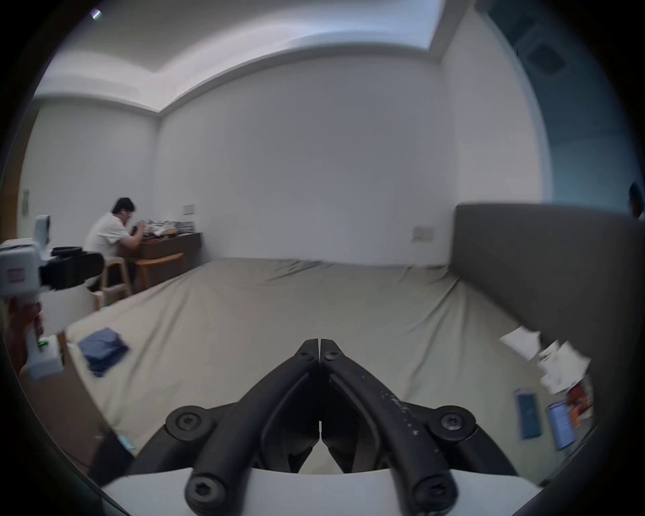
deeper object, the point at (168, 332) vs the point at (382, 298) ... point at (382, 298)
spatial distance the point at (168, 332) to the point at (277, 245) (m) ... 1.10
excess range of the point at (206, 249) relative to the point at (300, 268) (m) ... 0.28
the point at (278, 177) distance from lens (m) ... 1.41
